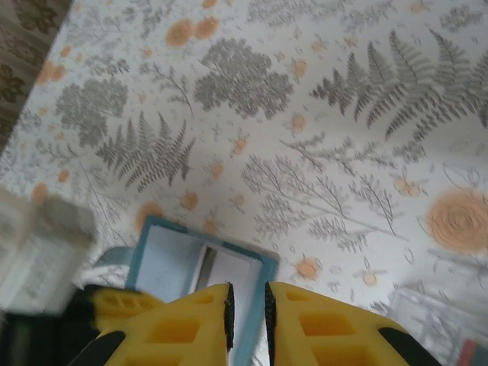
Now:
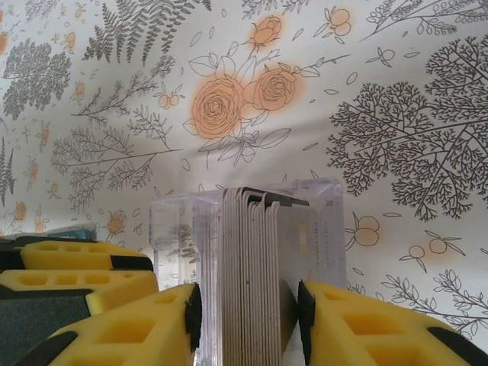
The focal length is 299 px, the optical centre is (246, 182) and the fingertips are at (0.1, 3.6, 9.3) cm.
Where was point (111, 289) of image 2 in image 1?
out of view
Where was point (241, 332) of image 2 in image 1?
out of view
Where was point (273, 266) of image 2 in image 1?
out of view
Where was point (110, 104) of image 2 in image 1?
[333, 155]
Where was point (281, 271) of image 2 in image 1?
out of view
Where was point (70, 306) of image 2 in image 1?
out of view
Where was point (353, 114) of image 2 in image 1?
out of view
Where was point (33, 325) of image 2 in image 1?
out of view
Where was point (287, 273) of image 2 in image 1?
out of view
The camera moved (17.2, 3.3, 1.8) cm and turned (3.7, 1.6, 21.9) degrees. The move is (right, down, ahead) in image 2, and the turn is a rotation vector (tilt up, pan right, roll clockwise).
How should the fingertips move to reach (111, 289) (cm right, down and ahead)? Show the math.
In image 1: out of view, so can't triangulate
Depth by eye: about 12.3 cm
Right of the camera = (x - centre x) * depth / focal length = (111 - 246) * 12.3 / 299 = -5.6 cm
Down from the camera = (y - centre y) * depth / focal length = (289 - 182) * 12.3 / 299 = 4.4 cm
Offset = (right, down, depth) - fingertips = (-5.6, 4.4, 12.3) - (0.1, 3.6, 9.3) = (-5.7, 0.8, 3.0) cm
If I closed now, would that point be between the fingertips? no
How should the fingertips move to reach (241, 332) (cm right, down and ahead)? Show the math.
In image 1: out of view, so can't triangulate
Depth by eye: about 9.1 cm
Right of the camera = (x - centre x) * depth / focal length = (241 - 246) * 9.1 / 299 = -0.2 cm
Down from the camera = (y - centre y) * depth / focal length = (332 - 182) * 9.1 / 299 = 4.6 cm
Offset = (right, down, depth) - fingertips = (-0.2, 4.6, 9.1) - (0.1, 3.6, 9.3) = (-0.3, 1.0, -0.2) cm
If I closed now, would that point be between the fingertips? yes
